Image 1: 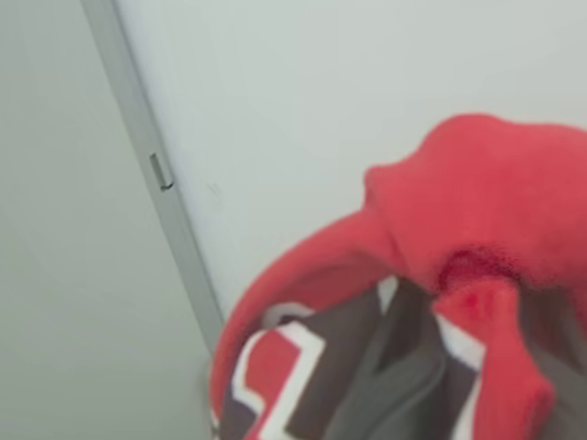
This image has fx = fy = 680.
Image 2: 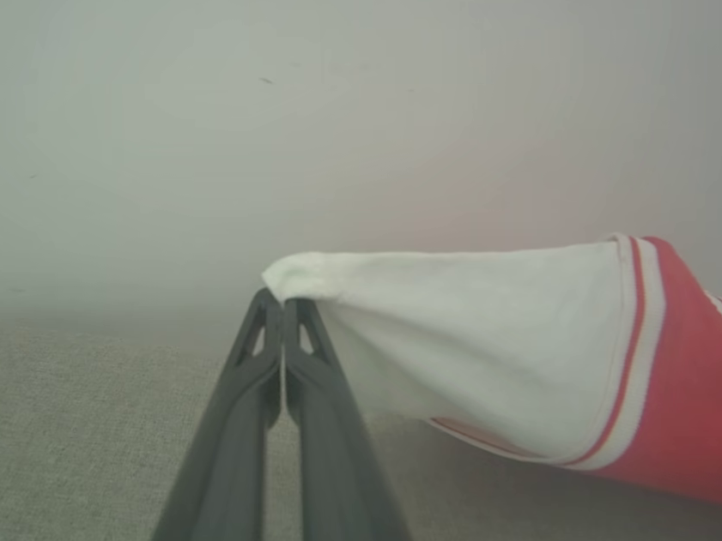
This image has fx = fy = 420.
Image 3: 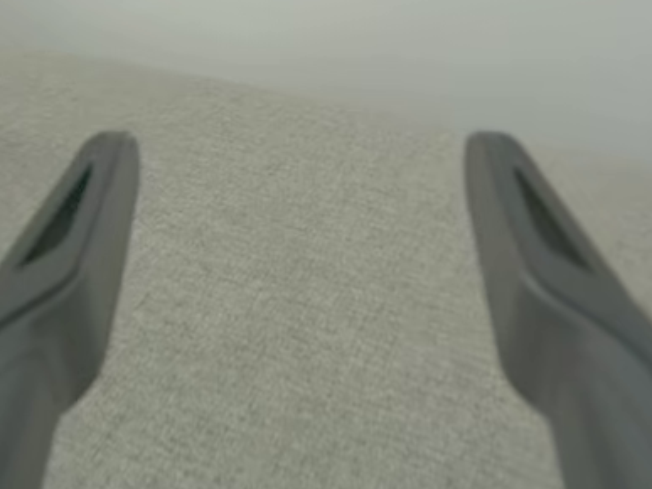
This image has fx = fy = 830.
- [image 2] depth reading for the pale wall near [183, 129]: 34.5 cm.
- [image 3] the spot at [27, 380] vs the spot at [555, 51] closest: The spot at [27, 380].
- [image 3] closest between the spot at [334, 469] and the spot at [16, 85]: The spot at [334, 469].
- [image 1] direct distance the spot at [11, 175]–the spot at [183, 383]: 25.8 cm.
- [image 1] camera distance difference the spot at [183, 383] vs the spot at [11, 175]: 14.6 cm.
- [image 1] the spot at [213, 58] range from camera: 63.8 cm.
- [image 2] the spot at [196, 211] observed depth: 38.0 cm.
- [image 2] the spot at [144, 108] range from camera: 33.3 cm.
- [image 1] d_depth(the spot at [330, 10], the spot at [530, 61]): 8.0 cm.
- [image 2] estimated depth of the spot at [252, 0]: 30.6 cm.
